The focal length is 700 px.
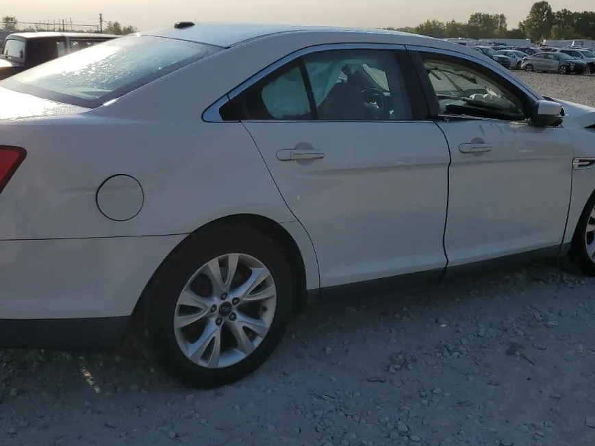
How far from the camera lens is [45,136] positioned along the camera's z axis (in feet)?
8.68

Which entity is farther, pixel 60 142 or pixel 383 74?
pixel 383 74

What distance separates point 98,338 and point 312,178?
1.21 metres

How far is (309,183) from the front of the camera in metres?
3.30

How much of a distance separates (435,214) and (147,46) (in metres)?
1.79

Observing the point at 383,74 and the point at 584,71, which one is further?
the point at 584,71

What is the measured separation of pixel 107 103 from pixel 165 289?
0.83 meters

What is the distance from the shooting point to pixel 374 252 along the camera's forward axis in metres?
3.66

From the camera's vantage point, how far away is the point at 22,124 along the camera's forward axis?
2.64 m

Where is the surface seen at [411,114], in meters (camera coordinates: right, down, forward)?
(0.62, -0.59, 3.80)

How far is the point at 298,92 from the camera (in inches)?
134

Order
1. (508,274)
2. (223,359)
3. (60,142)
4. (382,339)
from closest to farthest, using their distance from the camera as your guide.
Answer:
(60,142)
(223,359)
(382,339)
(508,274)

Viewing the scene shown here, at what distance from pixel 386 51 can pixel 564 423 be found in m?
2.06

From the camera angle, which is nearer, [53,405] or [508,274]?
[53,405]

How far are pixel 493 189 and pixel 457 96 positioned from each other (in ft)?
2.11

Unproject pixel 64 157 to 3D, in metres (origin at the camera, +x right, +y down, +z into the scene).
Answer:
(-0.90, -0.25, 2.65)

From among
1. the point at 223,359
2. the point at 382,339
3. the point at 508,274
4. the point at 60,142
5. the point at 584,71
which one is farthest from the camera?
the point at 584,71

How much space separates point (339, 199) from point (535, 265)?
2.39 m

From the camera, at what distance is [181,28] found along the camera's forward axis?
3.89 metres

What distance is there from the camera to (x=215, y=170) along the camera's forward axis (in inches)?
117

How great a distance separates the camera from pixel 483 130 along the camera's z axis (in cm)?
402

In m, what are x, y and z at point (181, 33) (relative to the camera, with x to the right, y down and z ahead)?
(-0.63, -1.03, 3.74)

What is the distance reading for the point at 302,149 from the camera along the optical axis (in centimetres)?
326
